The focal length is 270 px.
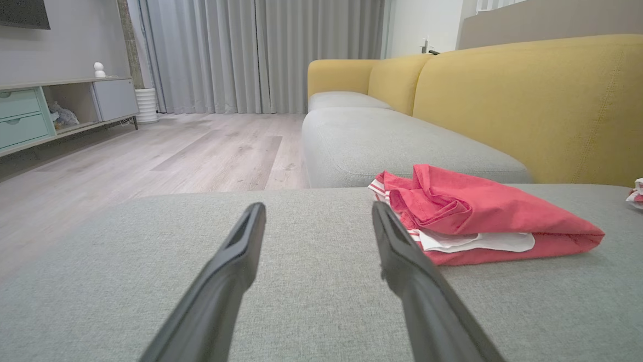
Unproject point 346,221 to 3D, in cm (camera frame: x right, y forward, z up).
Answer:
(3.1, 34.0, -5.2)

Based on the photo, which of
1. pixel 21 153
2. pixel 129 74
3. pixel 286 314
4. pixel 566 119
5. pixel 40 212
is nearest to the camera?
pixel 286 314

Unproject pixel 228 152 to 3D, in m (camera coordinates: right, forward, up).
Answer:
(-0.682, 1.948, 0.211)

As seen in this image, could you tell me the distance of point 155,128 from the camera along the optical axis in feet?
8.780

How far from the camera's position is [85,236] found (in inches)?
12.87

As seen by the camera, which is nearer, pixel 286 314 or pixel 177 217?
pixel 286 314

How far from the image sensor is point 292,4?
10.558ft

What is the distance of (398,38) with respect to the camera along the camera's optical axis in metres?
2.779

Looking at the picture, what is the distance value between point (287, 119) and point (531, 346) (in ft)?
10.524

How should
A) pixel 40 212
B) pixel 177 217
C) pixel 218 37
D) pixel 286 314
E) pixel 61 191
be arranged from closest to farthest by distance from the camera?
pixel 286 314, pixel 177 217, pixel 40 212, pixel 61 191, pixel 218 37

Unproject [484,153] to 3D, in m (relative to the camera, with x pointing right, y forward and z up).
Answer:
(0.459, 0.758, 0.078)

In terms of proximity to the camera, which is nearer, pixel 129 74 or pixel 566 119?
pixel 566 119

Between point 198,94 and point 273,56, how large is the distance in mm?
1108

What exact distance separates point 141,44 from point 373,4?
2892 millimetres

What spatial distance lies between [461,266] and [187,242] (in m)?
0.296

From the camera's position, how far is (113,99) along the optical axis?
2244 mm

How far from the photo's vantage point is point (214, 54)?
3.368 m

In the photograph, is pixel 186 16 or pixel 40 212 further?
pixel 186 16

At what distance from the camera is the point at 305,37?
11.027ft

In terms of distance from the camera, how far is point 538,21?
1.117 m

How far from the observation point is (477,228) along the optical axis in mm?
253

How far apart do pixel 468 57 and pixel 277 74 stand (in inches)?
109.52

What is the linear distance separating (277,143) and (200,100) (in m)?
2.019
